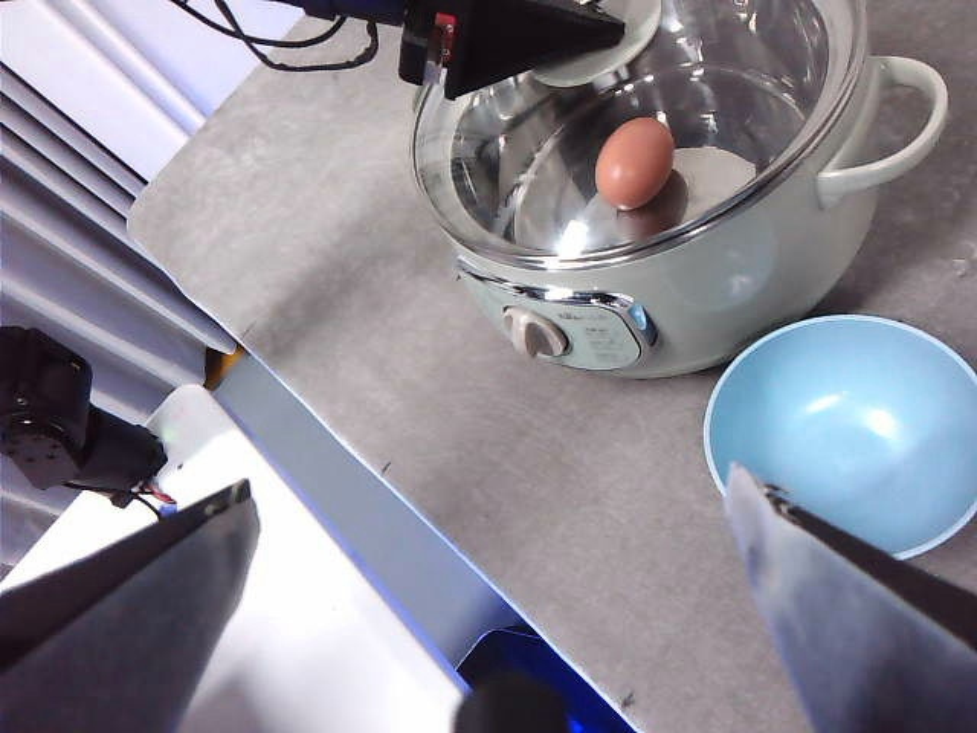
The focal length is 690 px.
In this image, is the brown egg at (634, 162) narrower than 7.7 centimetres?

yes

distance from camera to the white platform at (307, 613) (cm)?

roughly 45.4 centimetres

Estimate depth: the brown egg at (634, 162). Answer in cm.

roughly 39.8 centimetres

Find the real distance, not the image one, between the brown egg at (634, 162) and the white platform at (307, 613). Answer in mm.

roughly 351 millimetres

